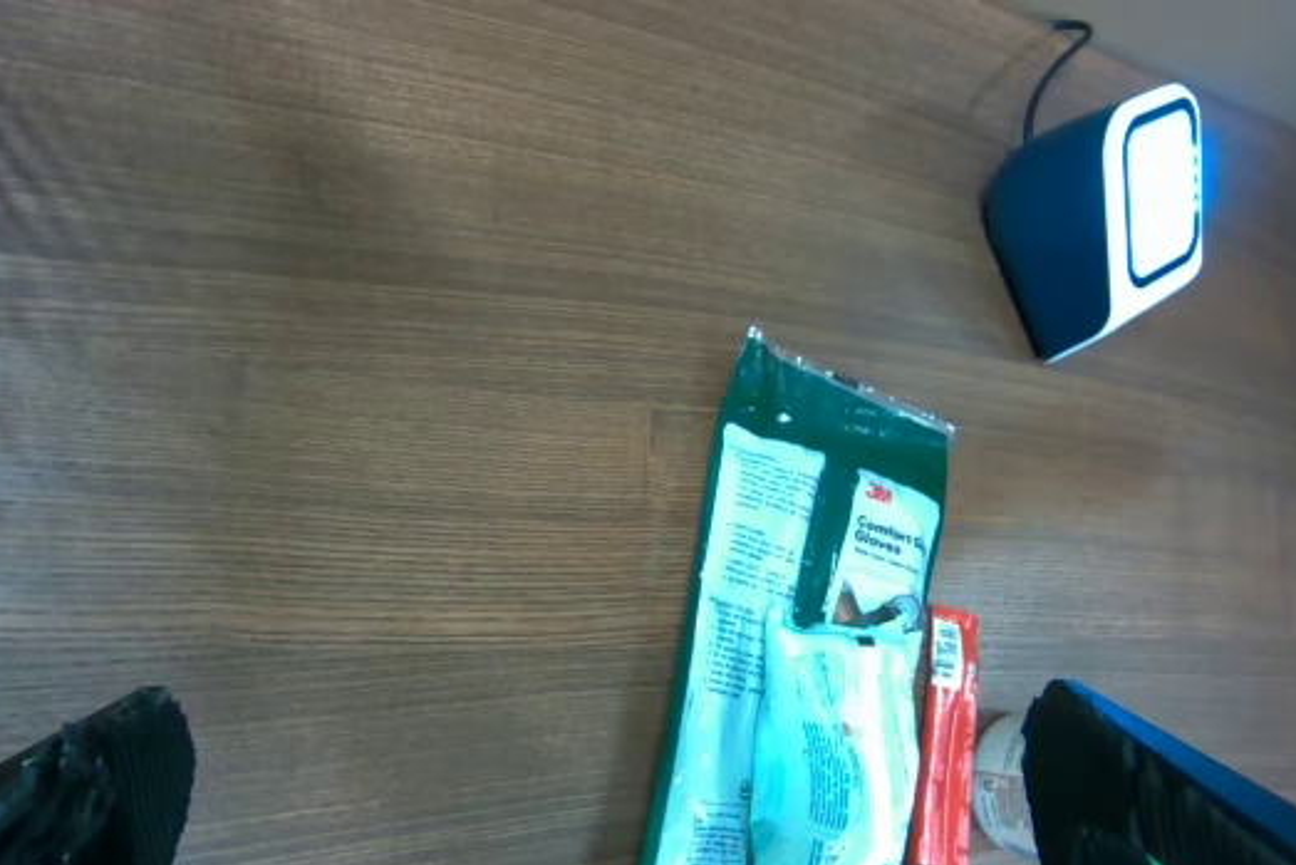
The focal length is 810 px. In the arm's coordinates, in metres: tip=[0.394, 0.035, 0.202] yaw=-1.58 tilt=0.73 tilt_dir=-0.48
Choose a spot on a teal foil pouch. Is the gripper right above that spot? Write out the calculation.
Teal foil pouch: pixel (831, 454)
Spot straight below the gripper: (377, 638)
Gap right in the image ≈ 0.197 m
Gap up in the image ≈ 0.083 m
Image right, in the arm's axes = (cos(yaw), sin(yaw)) = (cos(-1.58), sin(-1.58)) = (-0.009, -1.000)
Image up, in the arm's axes = (-sin(yaw), cos(yaw)) = (1.000, -0.009)
Move = gap right × image right + gap up × image up = 0.197 × (-0.009, -1.000) + 0.083 × (1.000, -0.009) = (0.081, -0.198) m
Target = tip + move = (0.394, 0.035) + (0.081, -0.198) = (0.475, -0.163) m
Distance to move = √(0.081² + (-0.198)²) = 0.214 m
Lined up (within 0.02 m)? 0.214 ≥ 0.02, so no
